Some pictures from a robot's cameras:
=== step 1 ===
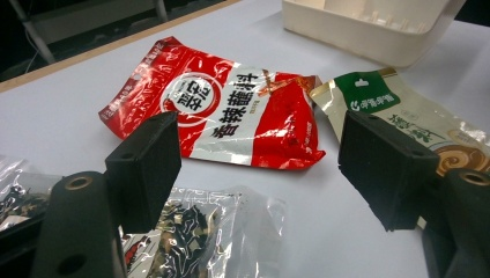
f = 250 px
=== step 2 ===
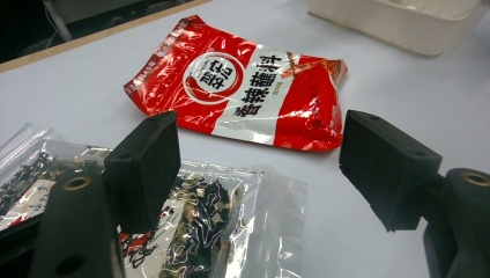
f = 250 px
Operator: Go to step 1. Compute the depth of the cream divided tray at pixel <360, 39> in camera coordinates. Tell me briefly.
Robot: 13.3 in.
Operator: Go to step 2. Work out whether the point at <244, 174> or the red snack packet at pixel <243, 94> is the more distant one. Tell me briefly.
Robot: The red snack packet at pixel <243, 94>, by depth.
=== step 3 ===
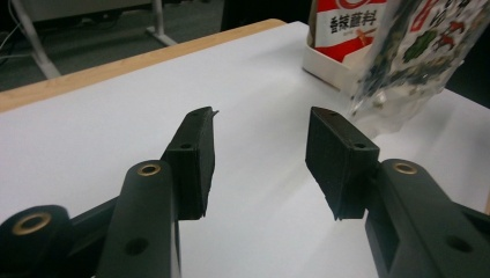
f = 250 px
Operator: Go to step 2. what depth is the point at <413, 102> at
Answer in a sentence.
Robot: The depth is 10.4 in.
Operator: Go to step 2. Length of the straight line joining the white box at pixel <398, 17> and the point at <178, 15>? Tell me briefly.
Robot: Somewhere around 13.0 in.
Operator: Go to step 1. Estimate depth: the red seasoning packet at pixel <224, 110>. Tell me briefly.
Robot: About 10.9 in.
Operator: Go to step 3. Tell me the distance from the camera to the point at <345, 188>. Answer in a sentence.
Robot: It's about 3.3 in away.
